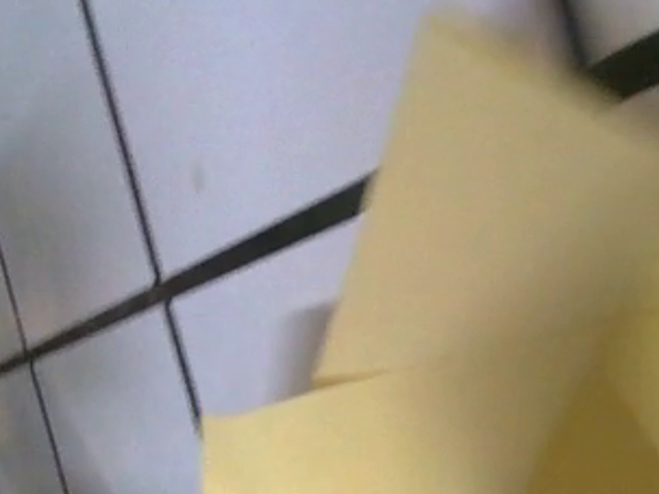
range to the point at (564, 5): 0.072 m
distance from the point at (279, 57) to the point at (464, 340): 0.044 m
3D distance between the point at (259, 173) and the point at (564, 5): 0.057 m
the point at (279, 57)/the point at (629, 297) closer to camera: the point at (629, 297)
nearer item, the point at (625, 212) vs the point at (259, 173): the point at (625, 212)
